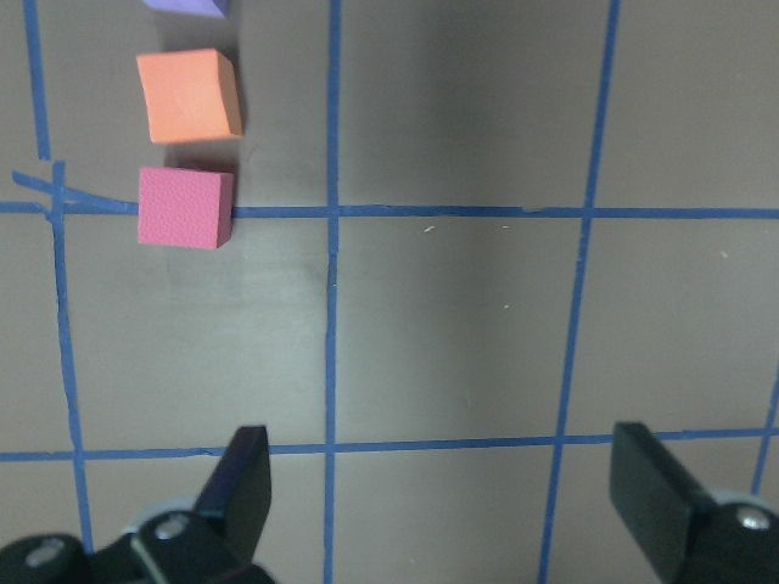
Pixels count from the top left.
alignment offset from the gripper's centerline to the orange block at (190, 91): left 17.3 cm, then up 12.8 cm
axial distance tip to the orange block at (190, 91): 29.1 cm
